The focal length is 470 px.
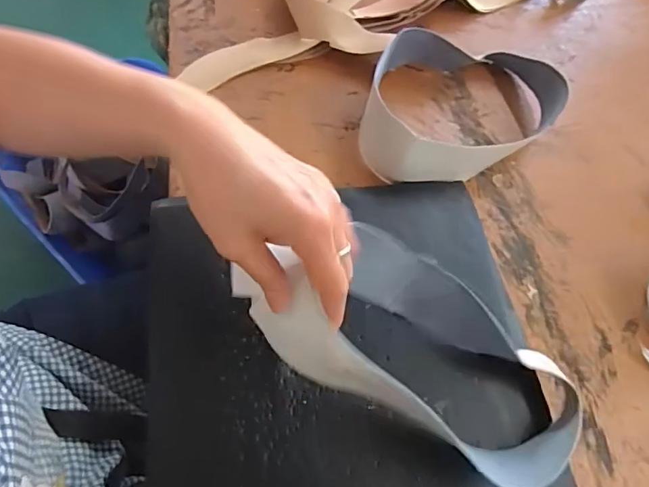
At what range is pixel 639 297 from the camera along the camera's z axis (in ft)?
1.578

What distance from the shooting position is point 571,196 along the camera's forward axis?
1.710 feet

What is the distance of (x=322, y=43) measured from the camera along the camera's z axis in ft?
1.823

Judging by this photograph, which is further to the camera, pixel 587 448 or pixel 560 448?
pixel 587 448

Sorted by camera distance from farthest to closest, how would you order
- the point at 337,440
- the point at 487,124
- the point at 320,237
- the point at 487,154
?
the point at 487,124 → the point at 487,154 → the point at 337,440 → the point at 320,237

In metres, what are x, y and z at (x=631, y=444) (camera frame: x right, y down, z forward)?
(0.247, 0.163, 0.416)

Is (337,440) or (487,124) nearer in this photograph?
(337,440)

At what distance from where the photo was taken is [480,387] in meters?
0.404

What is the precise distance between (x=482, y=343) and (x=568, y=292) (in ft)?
0.411

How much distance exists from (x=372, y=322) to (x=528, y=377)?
134 millimetres

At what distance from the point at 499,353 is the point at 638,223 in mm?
243

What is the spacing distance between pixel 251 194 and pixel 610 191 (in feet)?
1.444

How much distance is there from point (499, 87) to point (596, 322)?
0.954ft

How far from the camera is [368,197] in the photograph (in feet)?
1.554

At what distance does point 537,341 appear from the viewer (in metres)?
0.445

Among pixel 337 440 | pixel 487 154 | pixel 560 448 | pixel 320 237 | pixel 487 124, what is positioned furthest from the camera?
pixel 487 124

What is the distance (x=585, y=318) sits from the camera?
1.519 ft

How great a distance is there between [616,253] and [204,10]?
54.5 cm

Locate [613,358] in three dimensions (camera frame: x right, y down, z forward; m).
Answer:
(0.253, 0.101, 0.448)

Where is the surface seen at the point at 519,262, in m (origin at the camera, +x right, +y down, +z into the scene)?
(0.187, 0.018, 0.480)

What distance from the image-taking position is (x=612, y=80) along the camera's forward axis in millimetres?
613

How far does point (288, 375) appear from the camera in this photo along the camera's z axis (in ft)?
1.238

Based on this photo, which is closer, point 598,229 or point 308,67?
point 598,229
